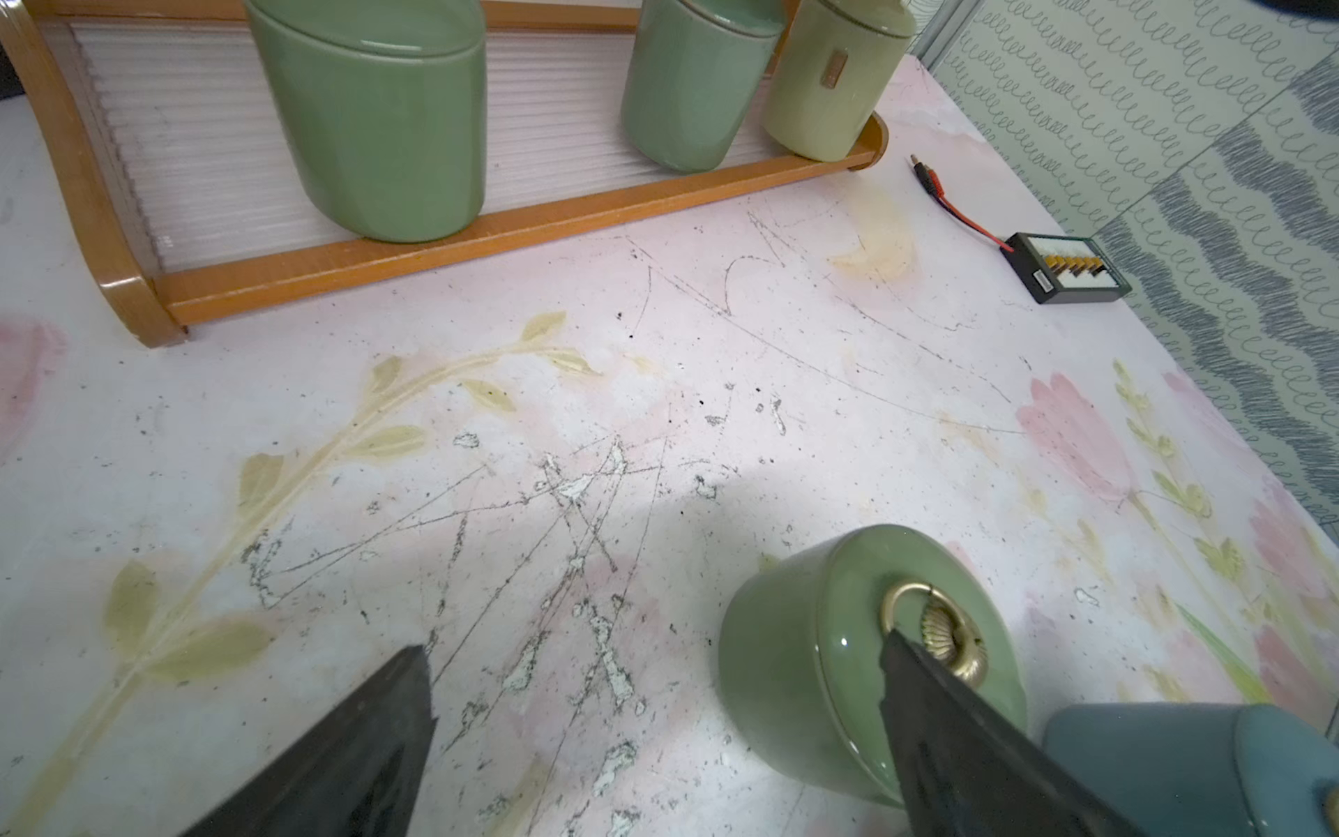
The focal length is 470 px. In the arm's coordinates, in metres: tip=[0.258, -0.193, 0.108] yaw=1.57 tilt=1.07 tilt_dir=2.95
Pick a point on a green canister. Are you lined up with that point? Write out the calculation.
Green canister: at (811, 617)
Going straight down, the gripper lands at: (576, 699)
Gap right in the image ≈ 0.056 m
Gap up in the image ≈ 0.017 m
Image right, in the arm's axes = (cos(yaw), sin(yaw)) = (cos(1.57), sin(1.57)) = (0.001, 1.000)
Image up, in the arm's axes = (-sin(yaw), cos(yaw)) = (-1.000, 0.001)
Move = gap right × image right + gap up × image up = 0.056 × (0.001, 1.000) + 0.017 × (-1.000, 0.001) = (-0.017, 0.056) m
Goal = tip + move = (0.258, -0.193) + (-0.017, 0.056) = (0.241, -0.137) m
Distance to move = √((-0.017)² + 0.056²) = 0.059 m
Lined up (within 0.02 m)? 0.059 ≥ 0.02, so no
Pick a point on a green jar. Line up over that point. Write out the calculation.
Green jar: at (374, 71)
Going straight down, the gripper lands at: (576, 699)
Gap right in the image ≈ -0.098 m
Gap up in the image ≈ 0.158 m
Image right, in the arm's axes = (cos(yaw), sin(yaw)) = (cos(1.57), sin(1.57)) = (0.001, 1.000)
Image up, in the arm's axes = (-sin(yaw), cos(yaw)) = (-1.000, 0.001)
Move = gap right × image right + gap up × image up = -0.098 × (0.001, 1.000) + 0.158 × (-1.000, 0.001) = (-0.158, -0.098) m
Goal = tip + move = (0.258, -0.193) + (-0.158, -0.098) = (0.100, -0.291) m
Distance to move = √((-0.158)² + (-0.098)²) = 0.186 m
Lined up before moving (within 0.02 m)? 0.186 ≥ 0.02, so no
